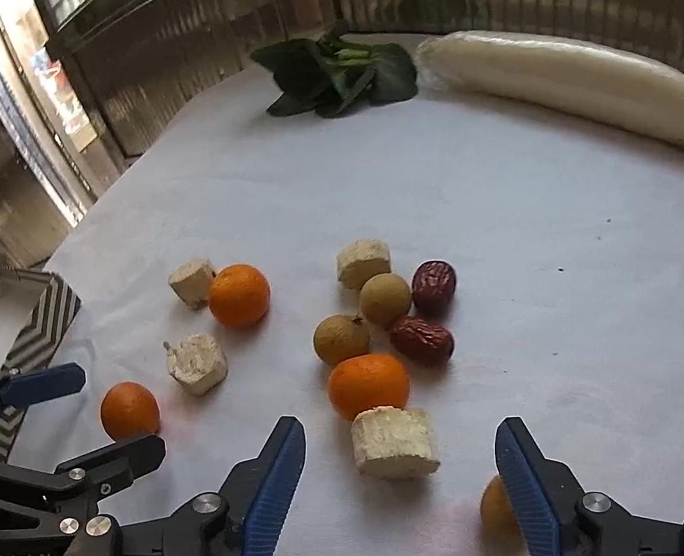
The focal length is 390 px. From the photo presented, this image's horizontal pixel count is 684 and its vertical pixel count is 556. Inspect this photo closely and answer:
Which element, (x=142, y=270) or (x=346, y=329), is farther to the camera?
(x=142, y=270)

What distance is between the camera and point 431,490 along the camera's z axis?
13.0cm

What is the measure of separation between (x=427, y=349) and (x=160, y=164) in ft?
1.232

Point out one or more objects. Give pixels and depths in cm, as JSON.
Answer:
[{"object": "pale cut chunk", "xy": [394, 442], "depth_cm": 12.0}, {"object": "stemmed orange", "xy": [129, 410], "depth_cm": 16.0}, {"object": "brown longan", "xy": [497, 506], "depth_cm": 10.5}]

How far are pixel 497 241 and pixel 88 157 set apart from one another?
2109 mm

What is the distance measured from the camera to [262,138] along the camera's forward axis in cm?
35.5

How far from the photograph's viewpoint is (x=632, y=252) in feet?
0.572

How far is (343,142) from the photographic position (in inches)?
12.15

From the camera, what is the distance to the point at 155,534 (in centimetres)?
6.4

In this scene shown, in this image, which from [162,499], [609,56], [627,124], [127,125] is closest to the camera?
[162,499]

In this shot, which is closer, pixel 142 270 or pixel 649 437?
pixel 649 437

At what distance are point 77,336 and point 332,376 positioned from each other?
0.725ft

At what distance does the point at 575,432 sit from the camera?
0.418 ft

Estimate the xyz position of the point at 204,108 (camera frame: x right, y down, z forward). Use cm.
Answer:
(-19.4, -23.5, 48.3)

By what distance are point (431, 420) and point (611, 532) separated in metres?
0.100

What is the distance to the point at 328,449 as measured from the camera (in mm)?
152

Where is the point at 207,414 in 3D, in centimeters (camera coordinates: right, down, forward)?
(-6.8, 6.5, 17.8)

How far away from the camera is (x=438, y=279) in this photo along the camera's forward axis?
0.573 ft
